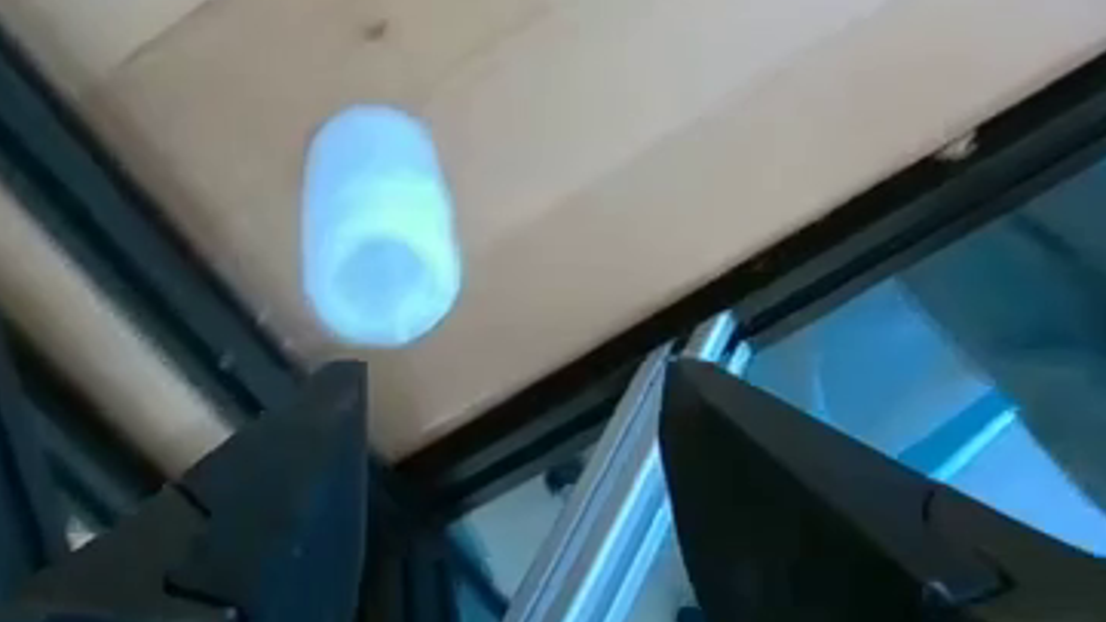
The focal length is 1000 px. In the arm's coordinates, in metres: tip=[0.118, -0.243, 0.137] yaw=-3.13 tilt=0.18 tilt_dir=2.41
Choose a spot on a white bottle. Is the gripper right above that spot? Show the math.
White bottle: pixel (381, 225)
Spot straight below the gripper: (374, 36)
Gap right in the image ≈ -0.005 m
Gap up in the image ≈ -0.023 m
Image right, in the arm's axes = (cos(yaw), sin(yaw)) = (cos(-3.13), sin(-3.13)) = (-1.000, -0.012)
Image up, in the arm's axes = (-sin(yaw), cos(yaw)) = (0.012, -1.000)
Move = gap right * image right + gap up * image up = -0.005 * (-1.000, -0.012) + (-0.023) * (0.012, -1.000) = (0.005, 0.023) m
Target = tip + move = (0.118, -0.243) + (0.005, 0.023) = (0.123, -0.220) m
Distance to move = sqrt(0.005^2 + 0.023^2) = 0.024 m
Lined up (within 0.02 m)? 0.024 >= 0.02, so no
